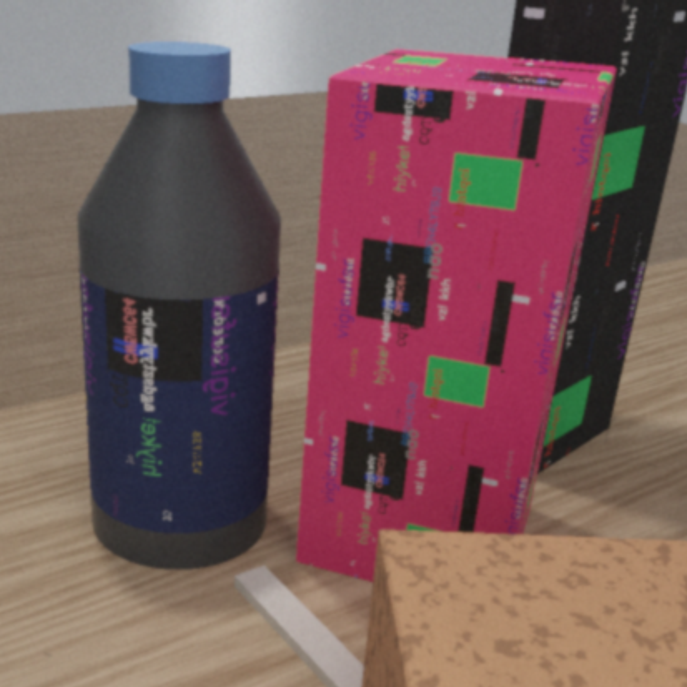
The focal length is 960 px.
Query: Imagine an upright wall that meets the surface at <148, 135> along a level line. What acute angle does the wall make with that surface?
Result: 31 deg
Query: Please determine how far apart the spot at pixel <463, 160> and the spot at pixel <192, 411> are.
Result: 4.3 inches
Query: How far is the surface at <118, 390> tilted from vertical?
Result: 0 deg
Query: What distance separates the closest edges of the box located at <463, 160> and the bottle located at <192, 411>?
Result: 0.6 inches
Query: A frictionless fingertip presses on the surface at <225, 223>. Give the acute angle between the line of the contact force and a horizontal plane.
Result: 30 deg
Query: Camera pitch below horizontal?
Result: 23 deg
